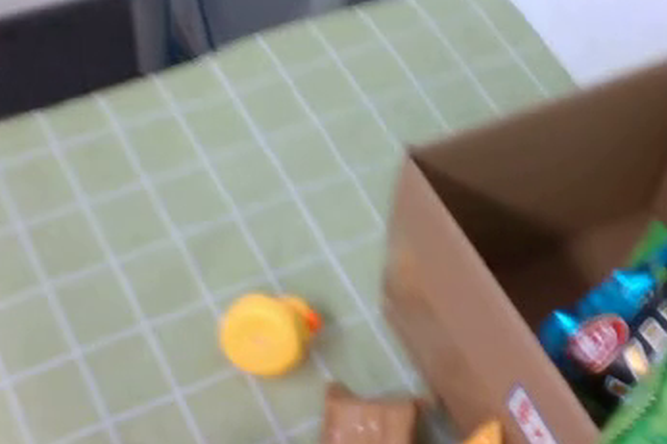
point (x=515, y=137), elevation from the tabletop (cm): 12
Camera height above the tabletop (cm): 59
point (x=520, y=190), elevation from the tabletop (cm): 7
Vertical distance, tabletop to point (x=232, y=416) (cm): 0
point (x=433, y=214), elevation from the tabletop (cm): 15
